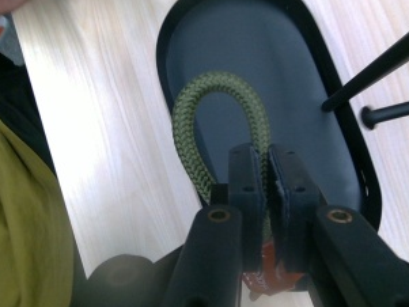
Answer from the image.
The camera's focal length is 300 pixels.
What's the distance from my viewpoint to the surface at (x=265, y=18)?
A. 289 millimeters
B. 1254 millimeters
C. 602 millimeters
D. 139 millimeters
A
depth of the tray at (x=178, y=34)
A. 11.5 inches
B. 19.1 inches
A
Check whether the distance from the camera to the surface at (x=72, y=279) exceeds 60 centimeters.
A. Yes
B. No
B
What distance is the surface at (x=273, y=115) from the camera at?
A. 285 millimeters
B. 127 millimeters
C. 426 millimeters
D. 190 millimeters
A
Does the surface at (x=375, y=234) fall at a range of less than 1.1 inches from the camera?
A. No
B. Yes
A
